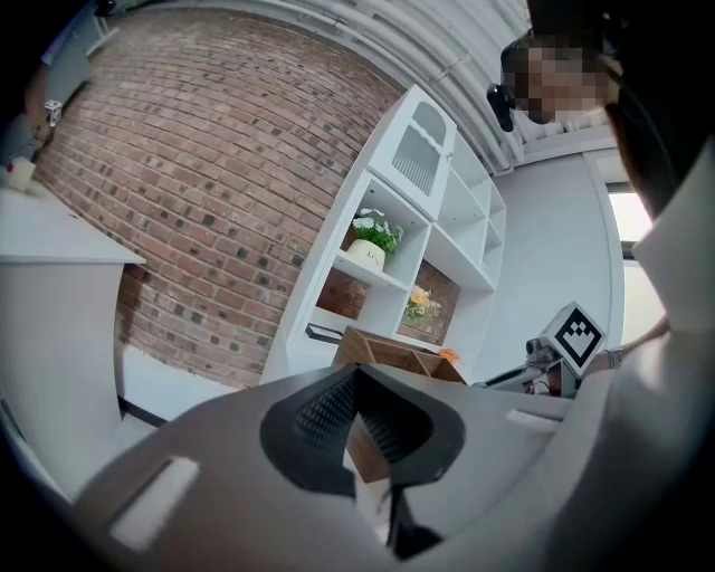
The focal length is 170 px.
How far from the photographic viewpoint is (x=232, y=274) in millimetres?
549

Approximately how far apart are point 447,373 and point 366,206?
1.780 ft

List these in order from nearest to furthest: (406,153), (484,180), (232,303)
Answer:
(406,153) < (232,303) < (484,180)

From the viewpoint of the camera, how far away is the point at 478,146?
1.066 metres

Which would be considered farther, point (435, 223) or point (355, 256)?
point (435, 223)

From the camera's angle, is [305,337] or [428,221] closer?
[305,337]

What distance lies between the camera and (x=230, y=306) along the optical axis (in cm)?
55.2

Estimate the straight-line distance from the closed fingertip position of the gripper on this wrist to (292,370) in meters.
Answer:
0.230

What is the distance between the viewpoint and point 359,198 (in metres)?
0.420

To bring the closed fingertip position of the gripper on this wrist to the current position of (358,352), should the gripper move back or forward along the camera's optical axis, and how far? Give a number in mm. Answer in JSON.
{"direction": "forward", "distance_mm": 90}

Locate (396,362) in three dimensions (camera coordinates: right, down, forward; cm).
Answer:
(5.8, 12.0, 23.5)

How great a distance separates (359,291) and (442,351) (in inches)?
25.31

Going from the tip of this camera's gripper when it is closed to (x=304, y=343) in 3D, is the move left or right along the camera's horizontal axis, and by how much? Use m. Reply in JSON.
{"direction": "left", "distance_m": 0.142}

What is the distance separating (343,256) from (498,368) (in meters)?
1.254

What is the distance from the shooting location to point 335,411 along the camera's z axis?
0.229 feet

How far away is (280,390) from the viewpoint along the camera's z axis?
0.202 ft

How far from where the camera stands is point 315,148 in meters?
0.638

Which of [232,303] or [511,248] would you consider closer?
[232,303]

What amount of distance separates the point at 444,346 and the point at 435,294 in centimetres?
35.8

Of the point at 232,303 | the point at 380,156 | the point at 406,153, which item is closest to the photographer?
the point at 380,156

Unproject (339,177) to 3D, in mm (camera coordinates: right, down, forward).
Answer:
(-84, -488, 706)

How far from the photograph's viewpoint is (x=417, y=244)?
557 millimetres

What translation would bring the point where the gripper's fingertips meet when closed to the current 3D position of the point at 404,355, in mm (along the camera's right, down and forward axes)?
(65, 59, 129)

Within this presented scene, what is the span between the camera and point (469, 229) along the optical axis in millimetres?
830

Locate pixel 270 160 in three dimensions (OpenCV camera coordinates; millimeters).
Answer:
(-355, -503, 561)

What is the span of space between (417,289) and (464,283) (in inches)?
22.66

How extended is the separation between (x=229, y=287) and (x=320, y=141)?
75.0cm
